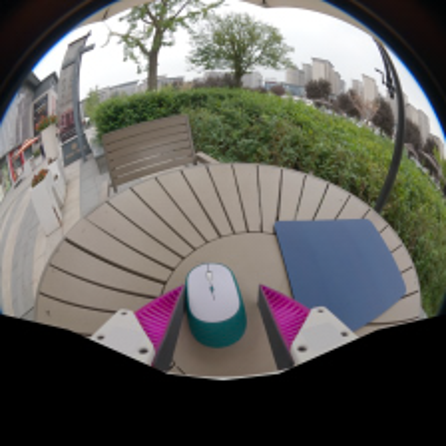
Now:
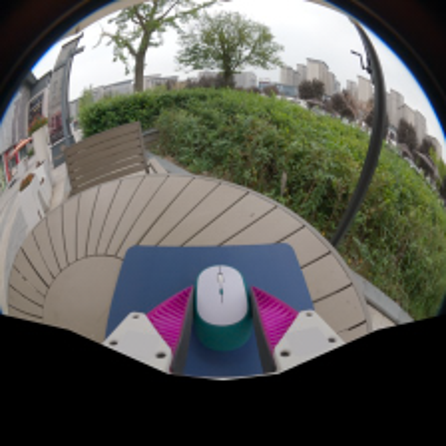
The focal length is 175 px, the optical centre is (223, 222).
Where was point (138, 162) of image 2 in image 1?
[186, 155]
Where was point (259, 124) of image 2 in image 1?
[285, 125]
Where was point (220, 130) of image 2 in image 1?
[244, 129]
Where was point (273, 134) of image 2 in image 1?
[298, 135]
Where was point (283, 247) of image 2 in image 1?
[367, 222]
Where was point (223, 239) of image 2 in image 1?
[335, 216]
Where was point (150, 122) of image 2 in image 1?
hidden
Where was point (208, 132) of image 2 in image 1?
[232, 131]
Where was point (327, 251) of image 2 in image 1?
[385, 226]
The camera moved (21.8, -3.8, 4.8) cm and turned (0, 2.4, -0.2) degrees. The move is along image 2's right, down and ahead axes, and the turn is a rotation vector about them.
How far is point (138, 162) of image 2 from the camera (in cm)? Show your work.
Same point in image 1: (186, 155)
Lens distortion: too large to triangulate
Depth ≈ 79.6 cm
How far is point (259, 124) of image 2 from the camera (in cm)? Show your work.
Same point in image 1: (285, 125)
Lens distortion: too large to triangulate
Depth ≈ 146.6 cm
